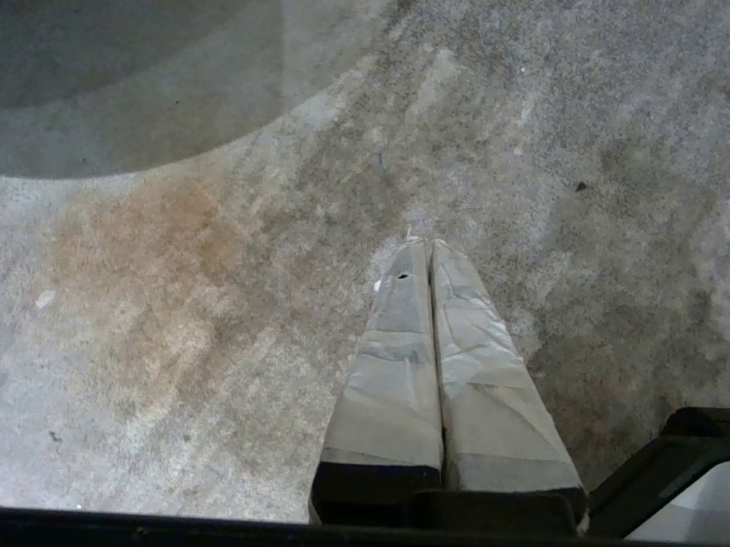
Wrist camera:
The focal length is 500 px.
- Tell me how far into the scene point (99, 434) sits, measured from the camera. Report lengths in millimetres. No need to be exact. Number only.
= 615
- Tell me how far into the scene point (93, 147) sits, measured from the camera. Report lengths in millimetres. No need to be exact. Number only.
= 651
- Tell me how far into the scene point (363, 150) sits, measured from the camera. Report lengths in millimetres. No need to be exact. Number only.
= 625
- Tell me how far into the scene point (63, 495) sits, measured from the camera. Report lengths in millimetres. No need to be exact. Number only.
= 611
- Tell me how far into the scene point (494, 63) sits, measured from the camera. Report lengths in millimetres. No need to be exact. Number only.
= 626
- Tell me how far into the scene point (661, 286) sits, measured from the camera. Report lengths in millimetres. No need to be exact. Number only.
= 584
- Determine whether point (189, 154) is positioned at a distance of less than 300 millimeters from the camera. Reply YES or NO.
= NO
